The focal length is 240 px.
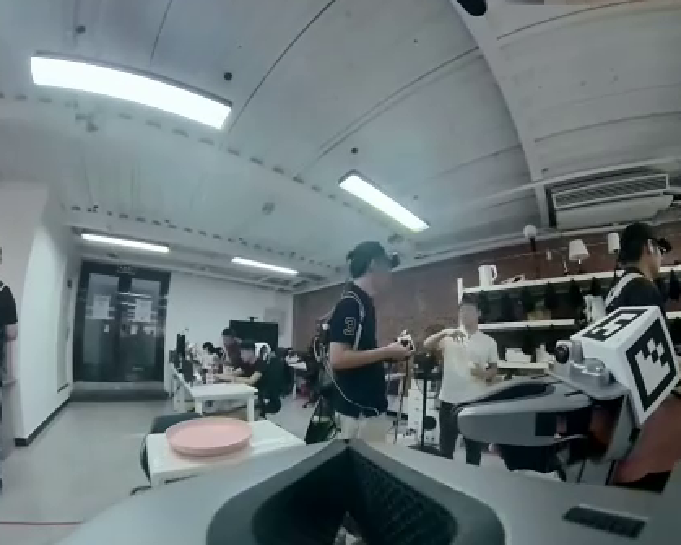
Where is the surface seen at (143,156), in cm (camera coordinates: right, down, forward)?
(-187.2, -120.1, 196.2)

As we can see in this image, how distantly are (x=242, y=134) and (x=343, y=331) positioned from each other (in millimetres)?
1867

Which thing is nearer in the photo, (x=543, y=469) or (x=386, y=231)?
(x=543, y=469)

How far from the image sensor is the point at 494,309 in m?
2.432

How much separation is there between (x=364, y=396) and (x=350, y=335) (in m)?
0.311

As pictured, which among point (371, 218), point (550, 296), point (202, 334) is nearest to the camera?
point (550, 296)

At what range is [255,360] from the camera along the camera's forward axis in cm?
273.1

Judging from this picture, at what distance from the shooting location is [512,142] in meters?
1.801

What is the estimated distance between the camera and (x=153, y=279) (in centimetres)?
444.9

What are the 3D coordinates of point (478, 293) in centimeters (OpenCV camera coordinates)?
(158.8, 19.9, 259.8)

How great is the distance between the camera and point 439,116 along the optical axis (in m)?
1.711

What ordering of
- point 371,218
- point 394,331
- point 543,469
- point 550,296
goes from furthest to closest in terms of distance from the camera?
point 394,331
point 371,218
point 550,296
point 543,469

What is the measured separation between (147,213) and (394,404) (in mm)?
4645

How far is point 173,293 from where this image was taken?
4.567 m

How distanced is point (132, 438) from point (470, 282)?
16.212ft

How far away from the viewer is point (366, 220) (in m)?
3.254

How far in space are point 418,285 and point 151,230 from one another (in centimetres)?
418.8

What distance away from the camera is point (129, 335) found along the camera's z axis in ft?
12.719

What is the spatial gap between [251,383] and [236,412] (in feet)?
1.281

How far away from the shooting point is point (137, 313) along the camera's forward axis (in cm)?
409.0

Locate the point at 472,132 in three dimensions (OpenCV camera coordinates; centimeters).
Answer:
(105.8, -118.5, 180.6)

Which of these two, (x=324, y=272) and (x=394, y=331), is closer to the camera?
(x=394, y=331)

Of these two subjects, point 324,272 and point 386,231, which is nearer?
point 386,231
